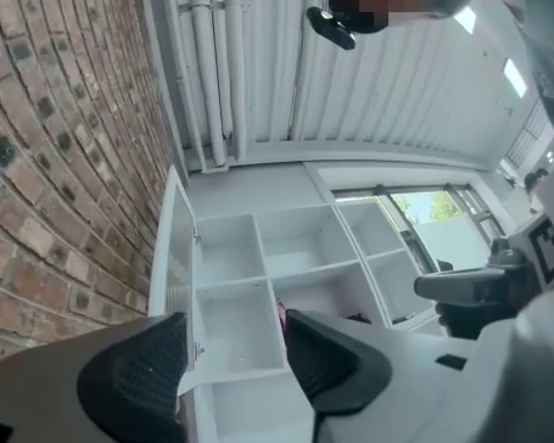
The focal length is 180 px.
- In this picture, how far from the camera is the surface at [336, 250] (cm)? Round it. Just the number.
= 92
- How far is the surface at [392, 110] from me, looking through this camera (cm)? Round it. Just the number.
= 168
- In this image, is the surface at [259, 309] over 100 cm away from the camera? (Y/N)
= N
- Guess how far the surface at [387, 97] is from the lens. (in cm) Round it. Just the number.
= 155
